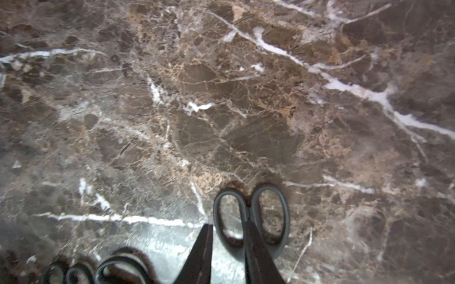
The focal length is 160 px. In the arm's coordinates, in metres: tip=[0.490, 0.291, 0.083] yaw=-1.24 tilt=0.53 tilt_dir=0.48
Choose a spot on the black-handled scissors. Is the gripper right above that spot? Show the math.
Black-handled scissors: pixel (250, 211)
Spot straight below the gripper: (232, 200)
Offset right in the picture ≈ 0.018 m
Offset up in the picture ≈ -0.006 m
Picture right, in the arm's axes = (cos(yaw), sin(yaw)) = (cos(-1.24), sin(-1.24)) = (0.325, -0.946)
Picture up, in the arm's axes = (-sin(yaw), cos(yaw)) = (0.946, 0.325)
Move = offset right × picture right + offset up × picture up = 0.018 × (0.325, -0.946) + (-0.006) × (0.946, 0.325) = (0.000, -0.019) m
Goal = tip + move = (0.490, 0.291) + (0.000, -0.019) = (0.490, 0.272) m
Length of the move = √(0.000² + (-0.019)²) = 0.019 m
Lined up (within 0.02 m)? 0.019 < 0.02, so yes
